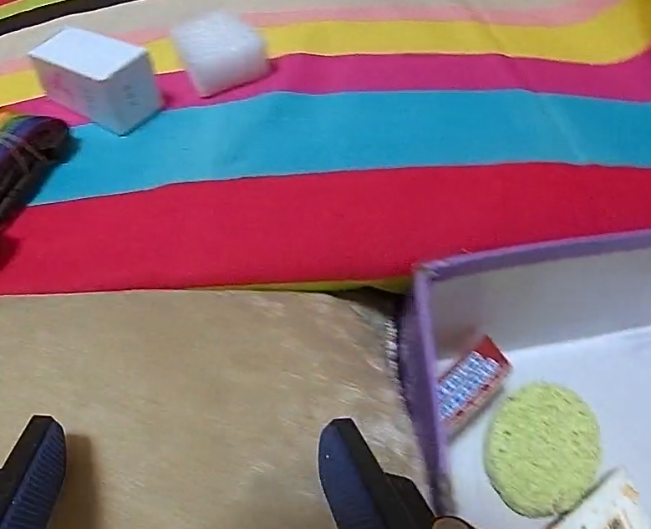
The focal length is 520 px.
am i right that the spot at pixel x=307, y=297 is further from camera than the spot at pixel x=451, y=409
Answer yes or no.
No.
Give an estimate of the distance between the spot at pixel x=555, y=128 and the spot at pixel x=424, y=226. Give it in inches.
4.8 inches.
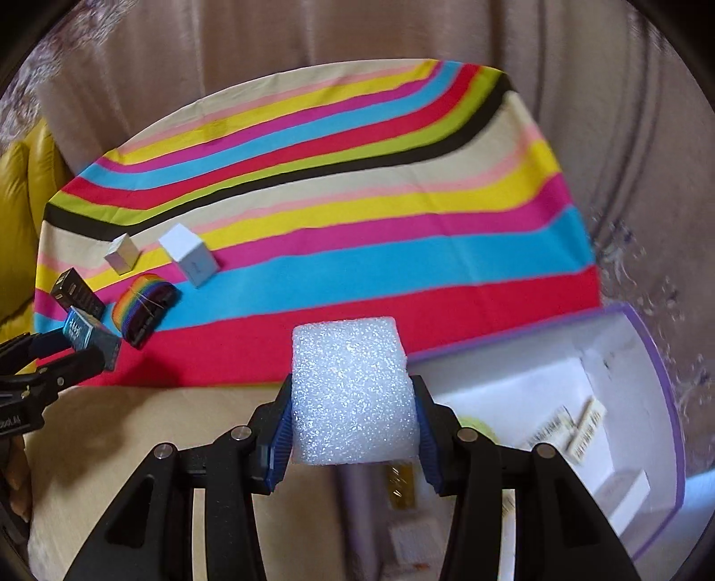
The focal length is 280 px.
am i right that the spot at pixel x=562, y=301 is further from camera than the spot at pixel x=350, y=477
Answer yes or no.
Yes.
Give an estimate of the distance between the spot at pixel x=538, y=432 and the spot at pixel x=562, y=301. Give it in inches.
5.3 inches.
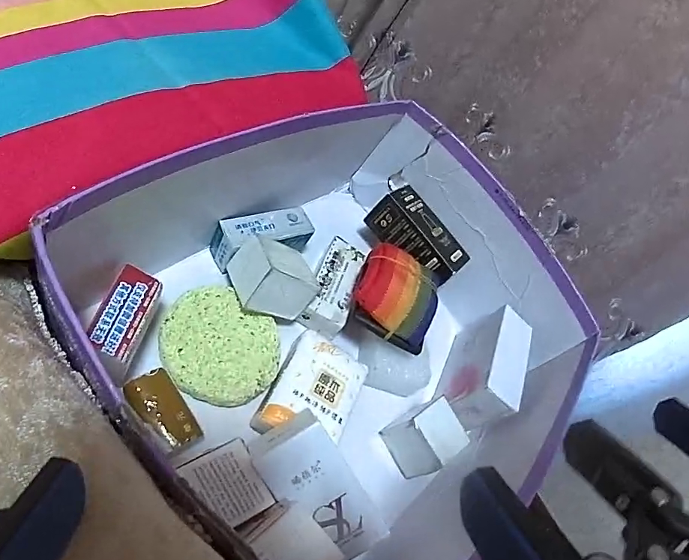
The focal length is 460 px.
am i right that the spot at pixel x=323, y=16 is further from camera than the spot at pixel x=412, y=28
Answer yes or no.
No.
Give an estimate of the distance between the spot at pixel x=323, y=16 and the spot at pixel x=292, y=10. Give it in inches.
1.0 inches.
